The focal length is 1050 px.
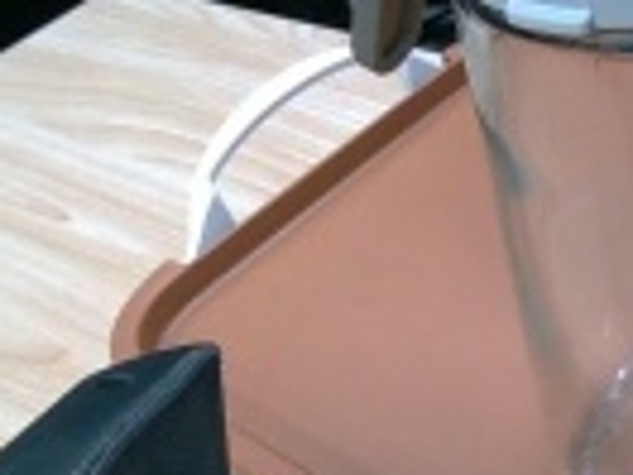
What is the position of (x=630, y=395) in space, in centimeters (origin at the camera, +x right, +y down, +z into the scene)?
(5.1, 2.6, 16.5)

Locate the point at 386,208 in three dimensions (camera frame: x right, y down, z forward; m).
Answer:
(0.020, -0.008, 0.294)

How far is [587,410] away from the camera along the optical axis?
0.174 metres

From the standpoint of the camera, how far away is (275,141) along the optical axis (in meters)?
0.517

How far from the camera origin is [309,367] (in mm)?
253

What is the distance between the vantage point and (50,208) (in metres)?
0.525

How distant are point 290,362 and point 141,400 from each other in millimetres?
170

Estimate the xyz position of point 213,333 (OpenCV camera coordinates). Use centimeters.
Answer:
(-2.4, 2.5, 27.3)

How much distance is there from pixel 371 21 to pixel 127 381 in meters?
0.104

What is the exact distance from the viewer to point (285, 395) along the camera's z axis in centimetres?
24.8

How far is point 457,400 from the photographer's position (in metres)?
0.231

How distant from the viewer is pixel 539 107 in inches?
5.48

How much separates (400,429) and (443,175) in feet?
0.305

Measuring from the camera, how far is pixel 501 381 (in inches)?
9.12

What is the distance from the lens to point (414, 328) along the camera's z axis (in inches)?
9.98
